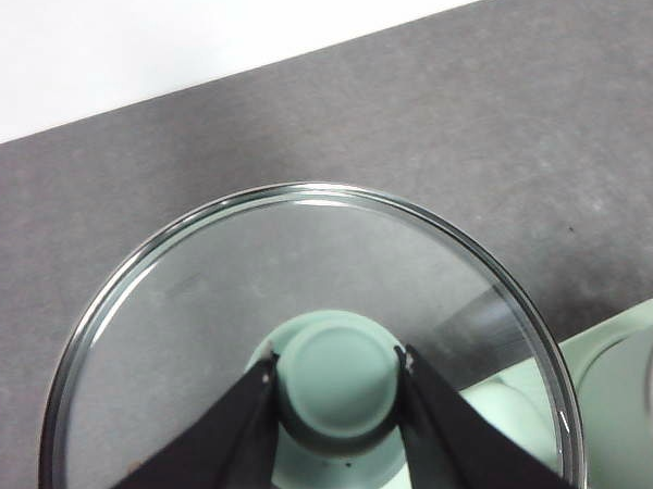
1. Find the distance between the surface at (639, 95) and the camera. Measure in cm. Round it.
Around 52 centimetres.
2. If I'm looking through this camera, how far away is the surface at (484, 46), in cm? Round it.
Around 54 centimetres.
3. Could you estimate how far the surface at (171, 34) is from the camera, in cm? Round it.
Around 45 centimetres.
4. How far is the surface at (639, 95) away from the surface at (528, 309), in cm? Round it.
Around 48 centimetres.
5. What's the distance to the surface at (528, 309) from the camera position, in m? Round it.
Around 0.17 metres.
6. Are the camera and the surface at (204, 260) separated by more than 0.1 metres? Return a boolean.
True
